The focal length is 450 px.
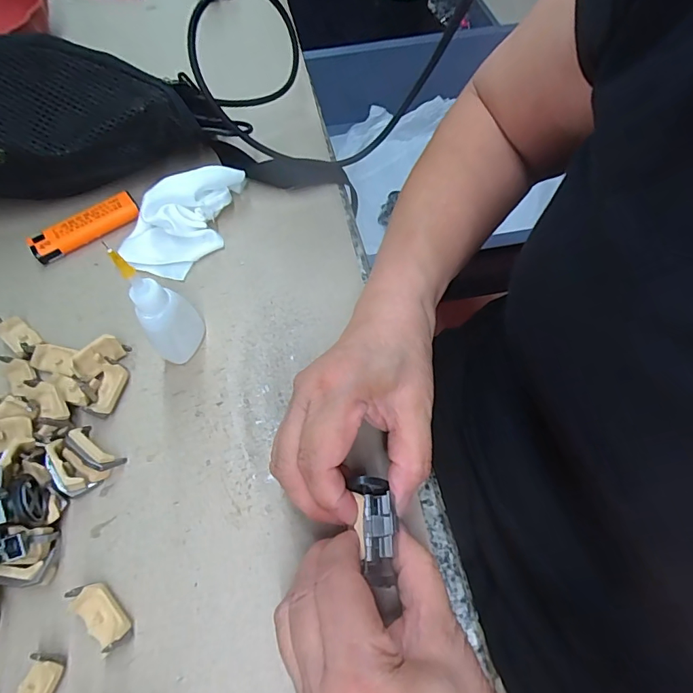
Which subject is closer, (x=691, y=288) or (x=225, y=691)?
(x=691, y=288)

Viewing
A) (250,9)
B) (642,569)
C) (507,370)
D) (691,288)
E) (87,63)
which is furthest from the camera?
(250,9)

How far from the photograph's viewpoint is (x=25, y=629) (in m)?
0.23

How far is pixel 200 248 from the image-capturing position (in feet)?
1.09

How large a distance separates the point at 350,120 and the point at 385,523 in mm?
739

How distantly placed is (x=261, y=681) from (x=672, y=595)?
7.15 inches

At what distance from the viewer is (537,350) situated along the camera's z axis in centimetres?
23.2

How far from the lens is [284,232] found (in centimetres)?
34.5

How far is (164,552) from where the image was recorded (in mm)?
244

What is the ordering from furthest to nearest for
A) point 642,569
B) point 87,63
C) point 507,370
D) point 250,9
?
point 250,9 → point 87,63 → point 507,370 → point 642,569

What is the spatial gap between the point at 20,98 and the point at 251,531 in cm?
32.8

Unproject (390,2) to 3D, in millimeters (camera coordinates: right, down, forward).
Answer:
(72, -563, 743)

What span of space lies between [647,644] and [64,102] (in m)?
0.46

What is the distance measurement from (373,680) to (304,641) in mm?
31

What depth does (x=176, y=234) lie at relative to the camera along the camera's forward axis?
329mm

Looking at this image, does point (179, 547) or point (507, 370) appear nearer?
point (179, 547)

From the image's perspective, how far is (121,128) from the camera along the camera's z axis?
0.33 metres

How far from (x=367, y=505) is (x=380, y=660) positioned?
70 millimetres

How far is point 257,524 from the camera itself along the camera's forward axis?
247 mm

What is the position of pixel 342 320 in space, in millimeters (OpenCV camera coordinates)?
(-3, -17, 303)

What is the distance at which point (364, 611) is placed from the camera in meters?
0.17

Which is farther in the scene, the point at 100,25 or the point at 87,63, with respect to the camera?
the point at 100,25

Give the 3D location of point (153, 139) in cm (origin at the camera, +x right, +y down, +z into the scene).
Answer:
(-14.5, -15.6, 34.2)
